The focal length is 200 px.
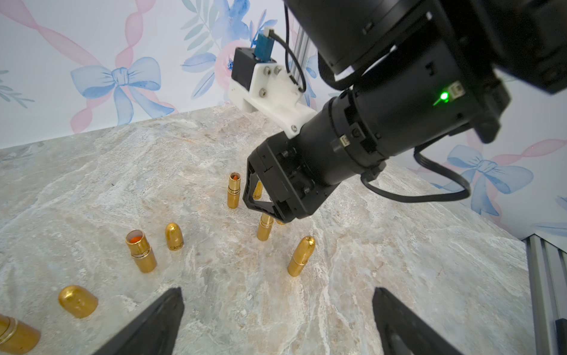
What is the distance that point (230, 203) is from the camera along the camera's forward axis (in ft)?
1.054

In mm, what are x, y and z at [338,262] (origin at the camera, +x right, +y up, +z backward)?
(83, -120, -304)

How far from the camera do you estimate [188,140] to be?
42.0cm

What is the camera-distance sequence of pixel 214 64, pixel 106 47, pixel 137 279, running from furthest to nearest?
pixel 214 64 > pixel 106 47 > pixel 137 279

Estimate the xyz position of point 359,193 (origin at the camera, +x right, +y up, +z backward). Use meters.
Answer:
(0.160, -0.031, -0.427)

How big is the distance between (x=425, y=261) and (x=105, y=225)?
0.488 meters

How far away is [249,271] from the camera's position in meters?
0.265

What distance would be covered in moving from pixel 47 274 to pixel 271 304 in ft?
0.819

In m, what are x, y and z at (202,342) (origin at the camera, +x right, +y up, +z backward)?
(-0.083, -0.159, -0.203)

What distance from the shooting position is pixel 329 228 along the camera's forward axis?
1.130ft

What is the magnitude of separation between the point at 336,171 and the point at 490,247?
45.3 centimetres

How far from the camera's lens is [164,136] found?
0.409m

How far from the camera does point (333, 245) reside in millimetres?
323

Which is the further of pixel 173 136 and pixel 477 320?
pixel 173 136

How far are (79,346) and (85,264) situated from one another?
8.0 cm

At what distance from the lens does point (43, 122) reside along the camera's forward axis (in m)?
0.337

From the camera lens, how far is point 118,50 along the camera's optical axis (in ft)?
1.182

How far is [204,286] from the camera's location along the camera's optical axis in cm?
24.0

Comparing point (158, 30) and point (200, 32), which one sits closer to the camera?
point (158, 30)

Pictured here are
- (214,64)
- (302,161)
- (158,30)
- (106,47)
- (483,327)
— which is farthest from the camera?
(214,64)

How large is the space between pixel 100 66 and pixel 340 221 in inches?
19.72

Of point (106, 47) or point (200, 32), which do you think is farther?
point (200, 32)

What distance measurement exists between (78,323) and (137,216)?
12.2 centimetres
